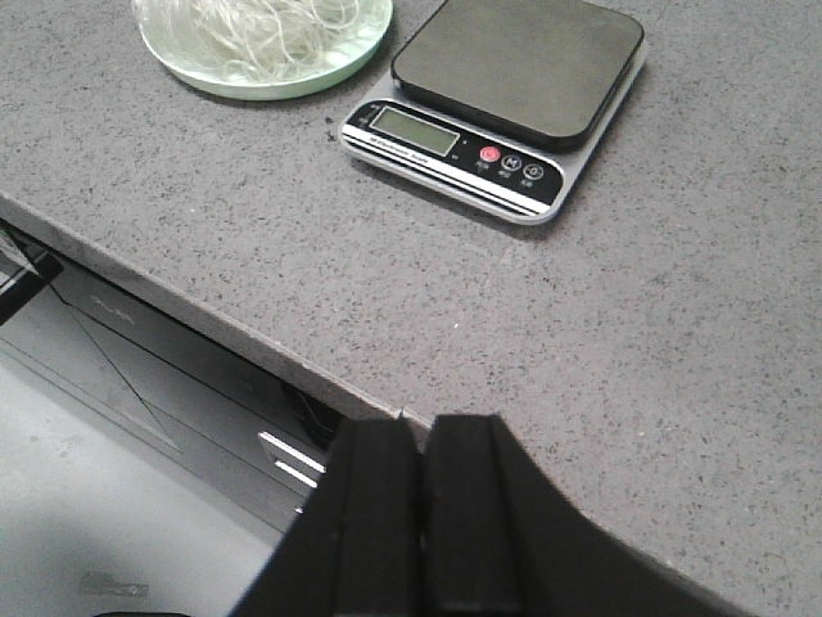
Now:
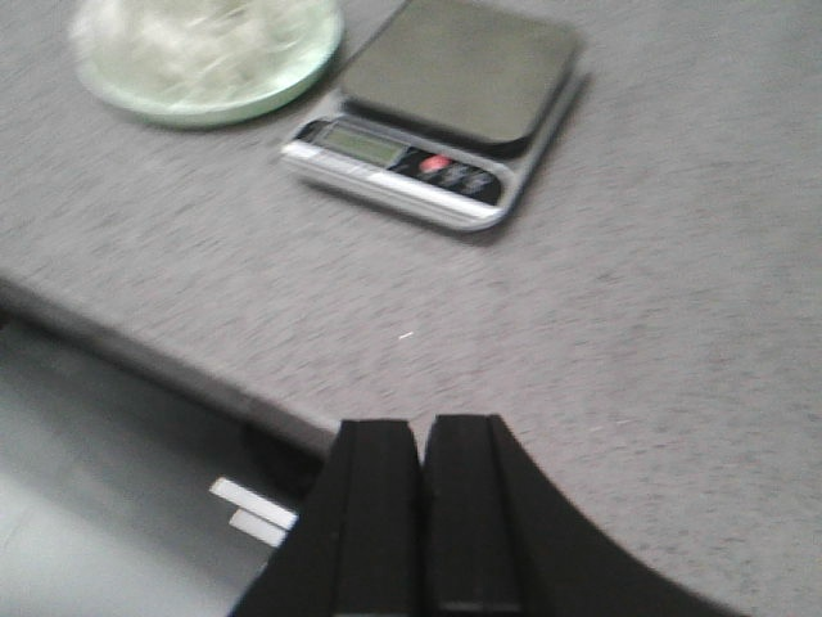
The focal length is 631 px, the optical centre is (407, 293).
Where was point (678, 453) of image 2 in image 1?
[722, 461]
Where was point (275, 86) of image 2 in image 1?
[327, 66]
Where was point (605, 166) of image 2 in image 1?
[662, 164]
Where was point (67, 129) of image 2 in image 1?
[127, 95]
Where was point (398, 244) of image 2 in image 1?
[451, 234]
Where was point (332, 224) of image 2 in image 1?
[386, 208]
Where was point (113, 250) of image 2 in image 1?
[173, 222]
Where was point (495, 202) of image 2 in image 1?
[546, 199]
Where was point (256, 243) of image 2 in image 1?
[311, 224]
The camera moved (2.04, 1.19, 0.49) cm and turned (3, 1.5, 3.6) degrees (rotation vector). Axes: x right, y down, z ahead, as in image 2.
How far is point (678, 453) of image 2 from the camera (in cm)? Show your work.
Same point in image 1: (722, 461)
Lens distortion: small
Corrected for the turn = (722, 461) rotated by (-3, -1.5, -3.6) degrees = (717, 475)
Shift in x = 717 − 678 = 39 px
Pixels from centre = 717 − 407 = 310 px
Depth = (focal length × move right − pixels from centre × move ahead) ÷ shift = (631 × 2.04 − 310 × 0.49) ÷ 39 = (1287.24 − 151.9) ÷ 39 = 1135.34 ÷ 39 = 29.1 cm
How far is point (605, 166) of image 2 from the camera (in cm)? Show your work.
Same point in image 1: (662, 164)
Lens distortion: small
Corrected for the turn = (662, 164) rotated by (-3, -1.5, -3.6) degrees = (633, 184)
Shift in x = 633 − 605 = 28 px
Pixels from centre = 633 − 407 = 226 px
Depth = (focal length × move right − pixels from centre × move ahead) ÷ shift = (631 × 2.04 − 226 × 0.49) ÷ 28 = (1287.24 − 110.74) ÷ 28 = 1176.5 ÷ 28 = 42.0 cm
